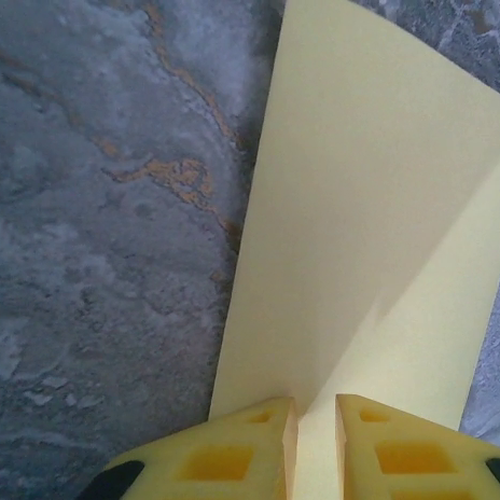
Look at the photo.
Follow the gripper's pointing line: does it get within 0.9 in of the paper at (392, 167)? Nope.
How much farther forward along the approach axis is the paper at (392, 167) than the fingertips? Approximately 0.9 in.
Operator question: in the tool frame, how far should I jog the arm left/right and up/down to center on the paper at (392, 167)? 0.7 in to the right and 2.0 in up.
